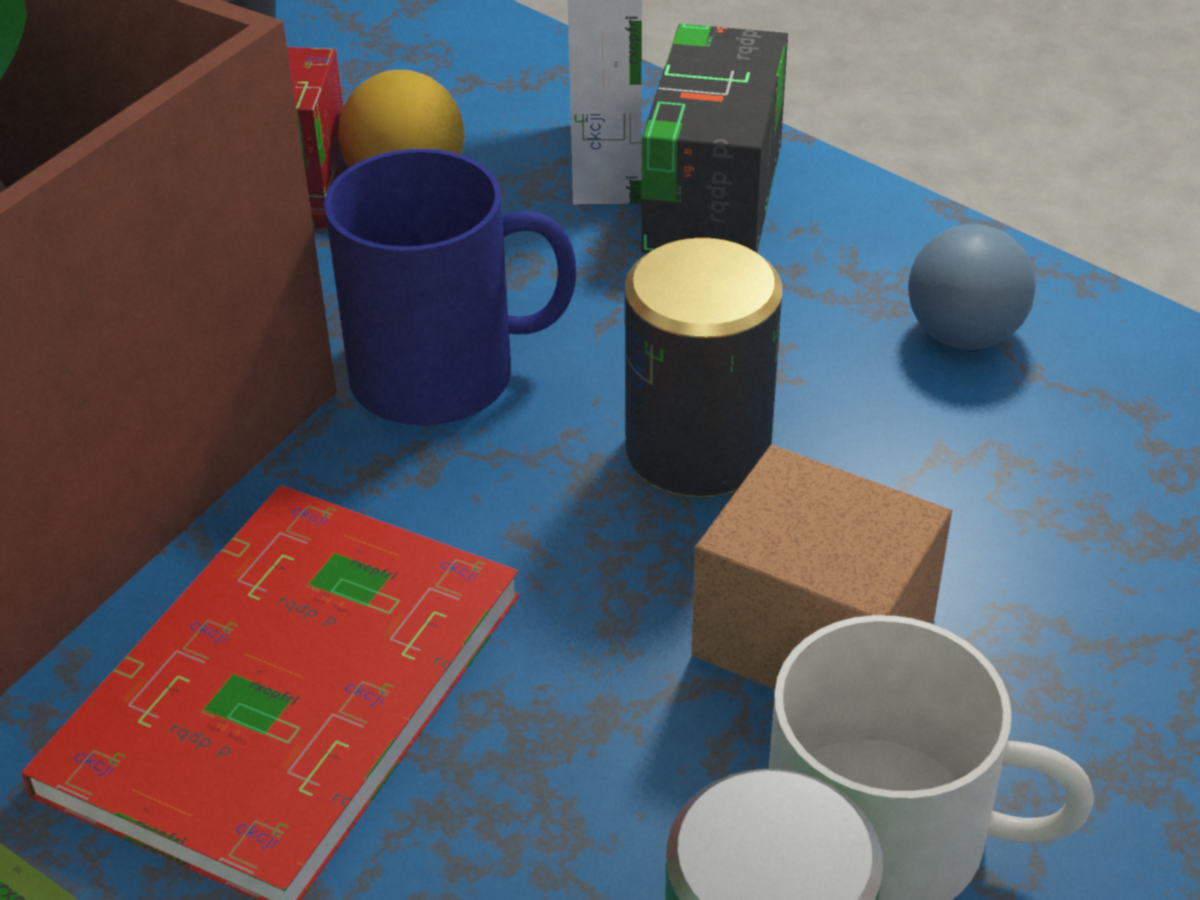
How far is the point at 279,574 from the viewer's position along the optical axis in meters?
0.851

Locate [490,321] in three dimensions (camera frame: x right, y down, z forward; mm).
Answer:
(-56, -65, 931)

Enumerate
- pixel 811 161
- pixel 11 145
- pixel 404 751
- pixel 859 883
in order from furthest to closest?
1. pixel 811 161
2. pixel 11 145
3. pixel 404 751
4. pixel 859 883

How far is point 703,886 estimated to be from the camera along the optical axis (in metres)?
0.614

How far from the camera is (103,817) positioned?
76.5 centimetres

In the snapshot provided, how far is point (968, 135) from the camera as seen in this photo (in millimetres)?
2578

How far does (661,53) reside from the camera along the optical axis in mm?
2753

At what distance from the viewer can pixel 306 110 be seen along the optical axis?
3.370 ft

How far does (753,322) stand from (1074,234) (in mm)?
1671

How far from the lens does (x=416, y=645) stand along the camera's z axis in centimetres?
81.8

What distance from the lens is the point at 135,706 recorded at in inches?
31.27

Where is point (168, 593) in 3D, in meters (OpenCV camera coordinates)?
(-0.204, 0.068, 0.867)

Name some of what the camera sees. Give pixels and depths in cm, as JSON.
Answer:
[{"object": "box", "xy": [809, 561], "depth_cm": 77.8}, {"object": "can", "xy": [700, 365], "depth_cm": 84.8}]

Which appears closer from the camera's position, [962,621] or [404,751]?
[404,751]

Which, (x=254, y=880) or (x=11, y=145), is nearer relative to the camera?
(x=254, y=880)

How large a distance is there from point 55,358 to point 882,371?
0.433 metres

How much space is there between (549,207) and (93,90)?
28.9 cm

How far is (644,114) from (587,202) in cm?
10.6
